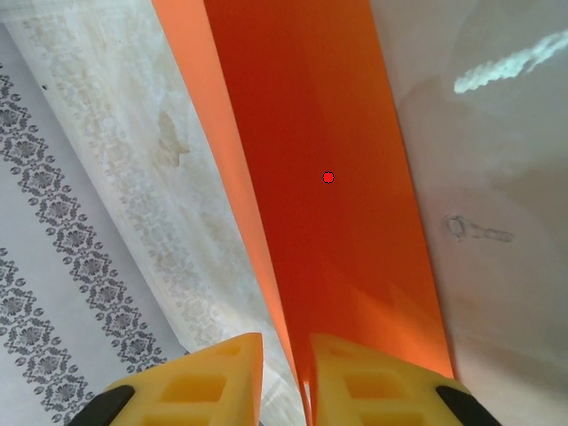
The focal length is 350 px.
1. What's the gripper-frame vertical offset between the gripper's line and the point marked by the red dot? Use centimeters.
Up 4.8 cm
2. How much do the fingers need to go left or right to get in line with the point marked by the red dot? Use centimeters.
Right 0.9 cm
